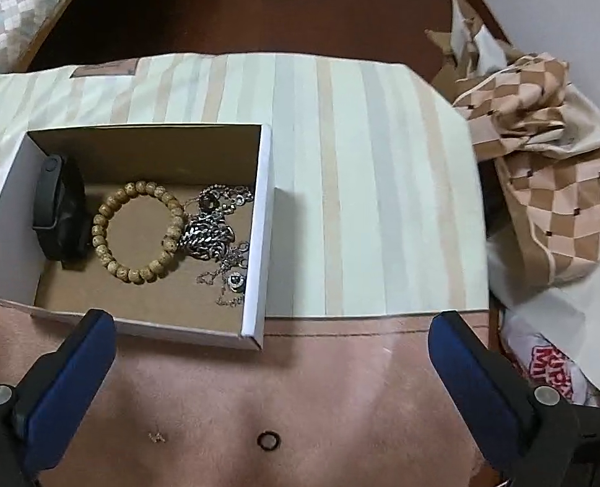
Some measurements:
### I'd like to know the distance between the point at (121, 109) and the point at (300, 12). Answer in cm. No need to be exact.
93 cm

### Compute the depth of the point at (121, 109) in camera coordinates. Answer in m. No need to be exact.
0.29 m

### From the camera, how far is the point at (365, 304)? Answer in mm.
243 mm

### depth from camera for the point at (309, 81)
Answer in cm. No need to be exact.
31 cm

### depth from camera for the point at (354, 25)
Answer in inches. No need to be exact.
39 in

